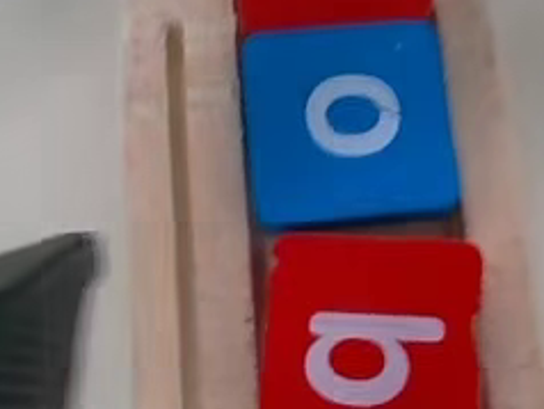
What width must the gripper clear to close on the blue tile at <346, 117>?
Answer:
0.030 metres.
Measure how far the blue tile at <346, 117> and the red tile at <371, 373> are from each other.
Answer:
0.039 metres.
